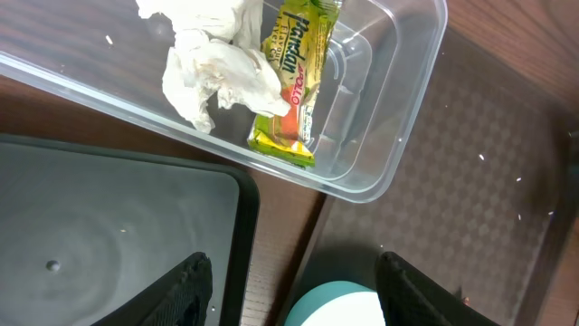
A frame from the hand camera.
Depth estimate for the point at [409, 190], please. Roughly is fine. 286 mm
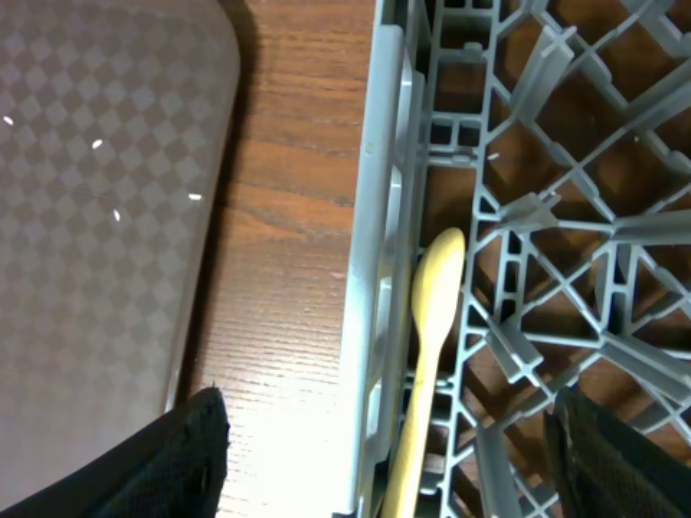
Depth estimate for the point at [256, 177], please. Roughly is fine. 261 mm
